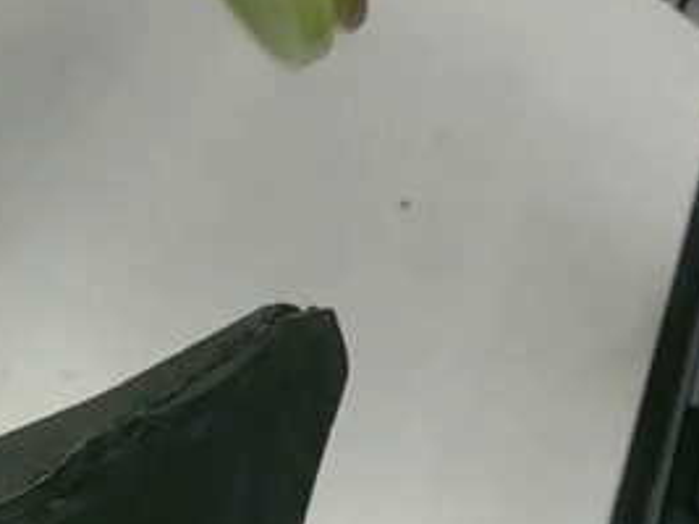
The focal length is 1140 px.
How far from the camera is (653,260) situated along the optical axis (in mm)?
688

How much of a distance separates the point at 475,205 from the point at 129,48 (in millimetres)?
196

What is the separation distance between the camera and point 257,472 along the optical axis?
13.0 centimetres

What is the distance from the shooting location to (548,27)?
0.71 meters

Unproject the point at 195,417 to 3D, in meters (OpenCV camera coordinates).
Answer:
(-0.014, 0.014, 0.114)

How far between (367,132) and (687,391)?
23.7 centimetres

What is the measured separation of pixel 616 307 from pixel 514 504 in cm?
14.0

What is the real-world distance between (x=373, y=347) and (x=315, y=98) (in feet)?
0.45

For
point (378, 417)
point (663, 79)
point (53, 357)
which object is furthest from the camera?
point (663, 79)

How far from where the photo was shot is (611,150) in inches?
27.65

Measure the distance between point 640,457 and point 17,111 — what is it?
363mm

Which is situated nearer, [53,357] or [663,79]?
[53,357]

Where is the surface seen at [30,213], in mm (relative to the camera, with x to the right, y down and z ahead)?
(-132, -22, 539)

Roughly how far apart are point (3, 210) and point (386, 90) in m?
0.21

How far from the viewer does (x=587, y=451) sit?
2.035 ft

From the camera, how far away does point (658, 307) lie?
26.61 inches

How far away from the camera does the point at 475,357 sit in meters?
0.61

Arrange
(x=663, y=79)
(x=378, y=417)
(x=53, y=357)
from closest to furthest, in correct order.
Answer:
(x=53, y=357), (x=378, y=417), (x=663, y=79)

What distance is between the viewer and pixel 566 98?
27.59 inches

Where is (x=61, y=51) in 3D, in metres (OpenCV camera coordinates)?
(-0.128, -0.098, 0.570)

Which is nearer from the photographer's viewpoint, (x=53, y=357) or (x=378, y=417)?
(x=53, y=357)

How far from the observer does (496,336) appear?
0.62m
